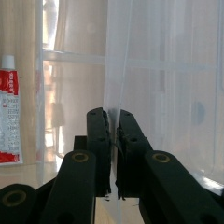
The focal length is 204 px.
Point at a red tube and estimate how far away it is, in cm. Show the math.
Location: (7, 112)
Edge pixels: (8, 55), (8, 163)
Size in pixels = 163 - 55 = 108 px
Real size ≈ 13.4 cm
Distance from the camera = focal length * real size / size in pixels = 204 * 13.4 / 108 = 25.3 cm
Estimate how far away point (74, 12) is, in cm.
28.3
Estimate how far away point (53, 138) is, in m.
0.284
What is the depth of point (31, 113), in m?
0.270
